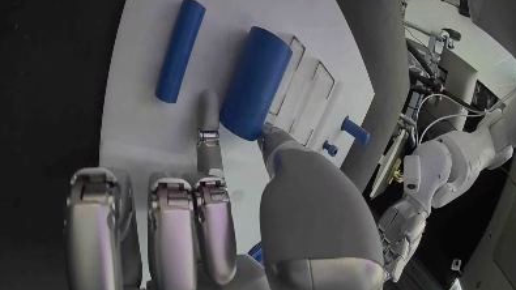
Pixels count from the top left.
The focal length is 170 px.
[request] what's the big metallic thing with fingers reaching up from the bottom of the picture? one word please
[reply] hand
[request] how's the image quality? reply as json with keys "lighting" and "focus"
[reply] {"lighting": "dim but readable, with dark areas at the edges", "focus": "a bit soft"}
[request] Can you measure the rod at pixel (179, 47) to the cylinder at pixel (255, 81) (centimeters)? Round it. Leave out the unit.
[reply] 5
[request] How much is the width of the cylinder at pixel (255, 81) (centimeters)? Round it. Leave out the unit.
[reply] 3
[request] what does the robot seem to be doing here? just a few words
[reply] reaching for an object on the table
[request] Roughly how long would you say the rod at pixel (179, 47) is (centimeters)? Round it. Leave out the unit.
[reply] 5
